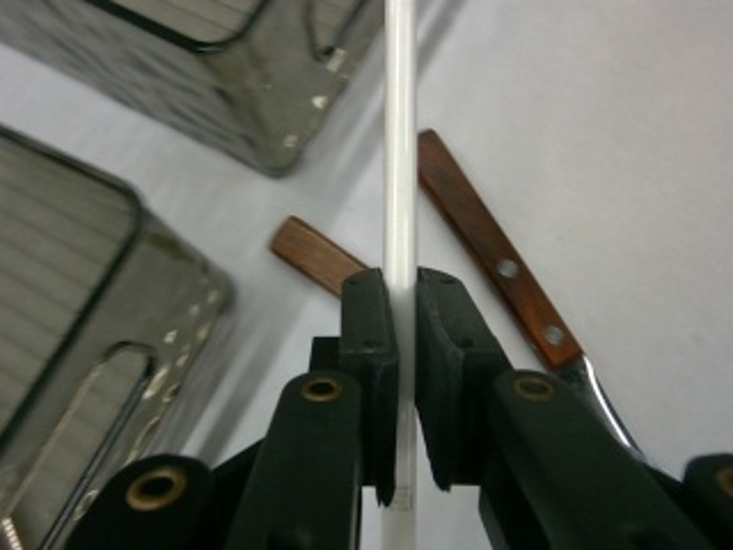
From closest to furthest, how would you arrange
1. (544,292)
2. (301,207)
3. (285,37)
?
(285,37) → (544,292) → (301,207)

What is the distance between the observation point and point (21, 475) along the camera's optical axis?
11.0cm

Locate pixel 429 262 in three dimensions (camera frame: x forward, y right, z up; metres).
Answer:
(0.183, 0.023, 0.005)

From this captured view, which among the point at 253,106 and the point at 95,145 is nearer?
the point at 253,106

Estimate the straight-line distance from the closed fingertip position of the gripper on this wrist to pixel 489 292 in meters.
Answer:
0.075

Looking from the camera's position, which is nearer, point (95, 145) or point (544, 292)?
point (544, 292)

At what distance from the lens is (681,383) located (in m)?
0.166

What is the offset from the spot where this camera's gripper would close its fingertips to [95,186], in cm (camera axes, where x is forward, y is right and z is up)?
(0.5, -7.4, 2.8)

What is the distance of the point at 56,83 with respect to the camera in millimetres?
212

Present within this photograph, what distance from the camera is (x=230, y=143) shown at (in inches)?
7.06

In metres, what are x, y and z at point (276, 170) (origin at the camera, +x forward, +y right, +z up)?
(0.187, -0.034, 0.039)

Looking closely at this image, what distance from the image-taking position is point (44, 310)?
0.609 ft

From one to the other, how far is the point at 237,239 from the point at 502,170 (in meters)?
0.105

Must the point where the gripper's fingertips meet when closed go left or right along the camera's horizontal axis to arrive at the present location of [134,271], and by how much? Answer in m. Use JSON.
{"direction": "left", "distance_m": 0.064}

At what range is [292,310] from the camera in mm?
181

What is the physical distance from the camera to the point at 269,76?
142 mm

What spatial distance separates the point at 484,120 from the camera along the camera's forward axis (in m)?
0.195

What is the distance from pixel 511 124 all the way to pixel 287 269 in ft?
0.339

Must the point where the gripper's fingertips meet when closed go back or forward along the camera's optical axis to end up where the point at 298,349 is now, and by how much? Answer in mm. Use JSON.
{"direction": "forward", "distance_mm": 65}

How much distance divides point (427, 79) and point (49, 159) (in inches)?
5.54

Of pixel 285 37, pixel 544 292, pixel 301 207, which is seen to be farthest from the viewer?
pixel 301 207

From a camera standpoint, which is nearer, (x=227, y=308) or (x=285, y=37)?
(x=285, y=37)

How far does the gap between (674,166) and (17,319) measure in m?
0.255

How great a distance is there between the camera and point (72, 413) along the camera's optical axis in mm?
118

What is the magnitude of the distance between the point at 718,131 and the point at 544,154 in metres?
0.065

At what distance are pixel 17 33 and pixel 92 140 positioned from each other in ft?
0.156

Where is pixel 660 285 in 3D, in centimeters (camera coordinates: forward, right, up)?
(17.5, 10.3, -0.4)
